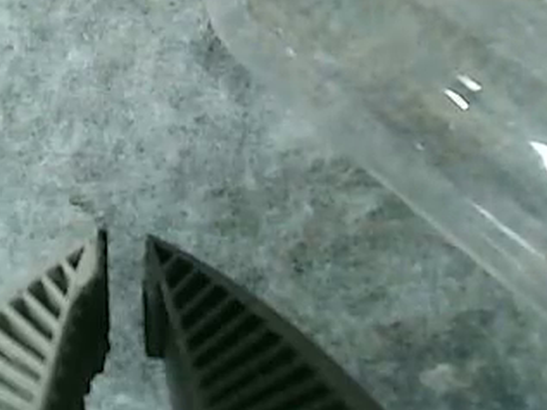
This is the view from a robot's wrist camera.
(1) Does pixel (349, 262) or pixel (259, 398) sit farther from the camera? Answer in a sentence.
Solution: Of pixel (349, 262) and pixel (259, 398), the camera is farther from pixel (349, 262).
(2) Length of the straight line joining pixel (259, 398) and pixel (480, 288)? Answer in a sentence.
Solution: The Euclidean distance from pixel (259, 398) to pixel (480, 288) measures 6.3 centimetres.
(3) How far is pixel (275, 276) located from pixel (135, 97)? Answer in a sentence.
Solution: From pixel (275, 276) to pixel (135, 97) it is 4.4 centimetres.
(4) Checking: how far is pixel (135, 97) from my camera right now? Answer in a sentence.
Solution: The distance between the lens and pixel (135, 97) is 15.1 centimetres.
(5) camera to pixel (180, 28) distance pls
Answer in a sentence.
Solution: The camera sees pixel (180, 28) at a depth of 15.3 centimetres.
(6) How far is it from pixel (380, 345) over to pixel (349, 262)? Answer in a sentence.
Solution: A string stretched from pixel (380, 345) to pixel (349, 262) would measure 1.5 centimetres.
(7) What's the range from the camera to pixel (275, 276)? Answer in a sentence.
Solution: In camera coordinates, pixel (275, 276) has a depth of 14.4 centimetres.
